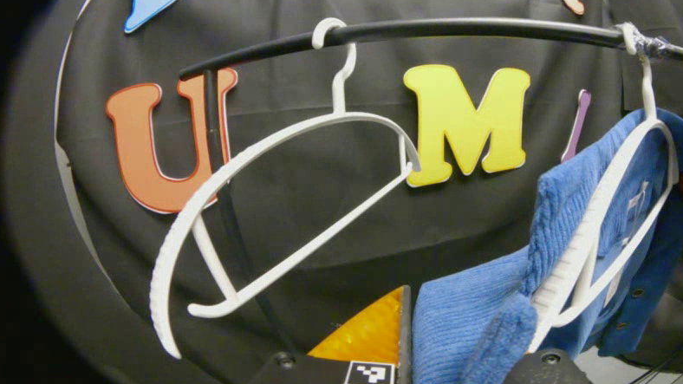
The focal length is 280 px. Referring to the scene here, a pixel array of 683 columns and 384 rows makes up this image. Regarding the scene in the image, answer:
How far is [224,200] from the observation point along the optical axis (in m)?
0.296

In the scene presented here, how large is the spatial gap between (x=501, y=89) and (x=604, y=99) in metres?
0.456

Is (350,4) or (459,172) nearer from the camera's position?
(350,4)

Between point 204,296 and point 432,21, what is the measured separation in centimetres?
69.5

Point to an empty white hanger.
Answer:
(275,198)

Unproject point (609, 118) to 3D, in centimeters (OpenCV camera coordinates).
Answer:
(85.5, -26.5, 55.1)

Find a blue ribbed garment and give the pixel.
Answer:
[568,200]

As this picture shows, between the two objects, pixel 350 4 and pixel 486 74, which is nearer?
pixel 350 4

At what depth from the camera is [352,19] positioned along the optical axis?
1.413 ft

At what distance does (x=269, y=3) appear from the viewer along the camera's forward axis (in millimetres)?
391

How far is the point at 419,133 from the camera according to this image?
524 millimetres

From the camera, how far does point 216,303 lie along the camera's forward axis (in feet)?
1.847

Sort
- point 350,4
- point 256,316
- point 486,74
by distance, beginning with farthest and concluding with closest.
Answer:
point 256,316 → point 486,74 → point 350,4

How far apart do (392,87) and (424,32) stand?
0.355 metres

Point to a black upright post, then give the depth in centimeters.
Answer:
[224, 198], 29.4 centimeters

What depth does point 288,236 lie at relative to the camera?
0.549 meters

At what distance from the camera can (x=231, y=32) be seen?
0.401 meters

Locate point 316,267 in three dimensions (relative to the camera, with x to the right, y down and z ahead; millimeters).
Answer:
(-59, 181, 575)

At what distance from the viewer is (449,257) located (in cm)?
63.9

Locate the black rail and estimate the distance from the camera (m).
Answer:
(474, 30), 0.142 m

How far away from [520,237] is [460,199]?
29.0 cm
